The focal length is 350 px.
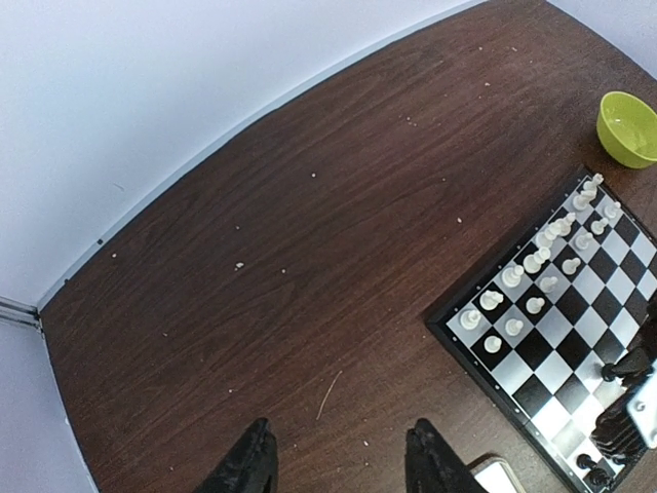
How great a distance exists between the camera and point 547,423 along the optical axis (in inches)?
10.33

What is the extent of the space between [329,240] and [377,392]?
169 mm

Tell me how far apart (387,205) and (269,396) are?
0.243m

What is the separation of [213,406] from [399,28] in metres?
0.615

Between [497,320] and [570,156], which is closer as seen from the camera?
[497,320]

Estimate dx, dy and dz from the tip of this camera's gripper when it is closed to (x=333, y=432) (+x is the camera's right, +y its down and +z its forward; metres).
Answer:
(-0.006, 0.121, 0.219)

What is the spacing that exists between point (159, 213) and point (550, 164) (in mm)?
522

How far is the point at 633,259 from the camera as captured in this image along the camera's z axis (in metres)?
0.292

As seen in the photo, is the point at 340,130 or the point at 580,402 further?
the point at 340,130

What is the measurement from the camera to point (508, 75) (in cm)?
42.0

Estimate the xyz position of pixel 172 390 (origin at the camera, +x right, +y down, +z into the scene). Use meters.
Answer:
(-0.192, 0.157, 0.353)

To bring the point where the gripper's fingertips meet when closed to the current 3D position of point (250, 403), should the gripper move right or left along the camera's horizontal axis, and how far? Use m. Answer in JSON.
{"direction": "left", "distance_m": 0.092}

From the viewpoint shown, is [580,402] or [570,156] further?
[570,156]

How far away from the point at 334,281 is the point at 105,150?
1.123 ft

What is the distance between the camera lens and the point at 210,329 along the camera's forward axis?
37.0 cm

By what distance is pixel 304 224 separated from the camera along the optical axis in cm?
39.2

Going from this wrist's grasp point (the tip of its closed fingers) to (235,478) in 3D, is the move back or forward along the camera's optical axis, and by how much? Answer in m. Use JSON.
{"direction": "back", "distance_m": 0.032}

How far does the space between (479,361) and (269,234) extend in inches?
10.43

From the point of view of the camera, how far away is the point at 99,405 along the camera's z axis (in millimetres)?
361

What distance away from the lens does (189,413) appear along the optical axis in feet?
1.118

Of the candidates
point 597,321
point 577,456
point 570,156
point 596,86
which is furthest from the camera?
point 596,86

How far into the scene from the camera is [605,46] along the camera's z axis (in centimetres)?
41.7

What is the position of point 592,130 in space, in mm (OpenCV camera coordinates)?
(353, -173, 368)

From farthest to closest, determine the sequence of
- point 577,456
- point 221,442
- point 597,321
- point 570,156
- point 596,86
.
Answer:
1. point 596,86
2. point 570,156
3. point 221,442
4. point 597,321
5. point 577,456

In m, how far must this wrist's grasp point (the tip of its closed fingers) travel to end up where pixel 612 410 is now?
0.178

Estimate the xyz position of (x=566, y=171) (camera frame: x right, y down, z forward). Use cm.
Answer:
(28.4, -10.6, 35.7)

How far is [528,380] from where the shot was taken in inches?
11.04
